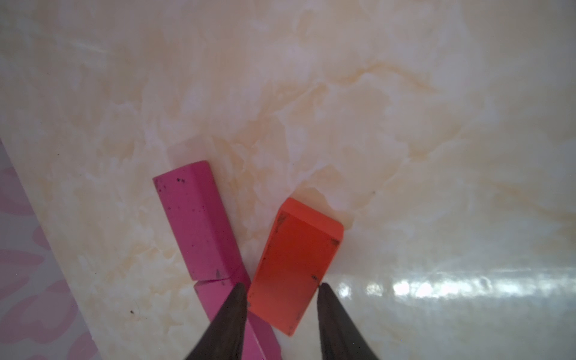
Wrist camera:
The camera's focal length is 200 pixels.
Can you tell me if the wood block at <304, 239> is narrow enough for a gripper that opens to 10 mm? Return a boolean.
Answer: False
The wood block at <304, 239>: which way does the magenta block at <187, 189> have to move to get there, right or left?
Answer: right
Does the magenta block at <187, 189> measure less than 10 mm in width? Return a boolean.
Answer: False
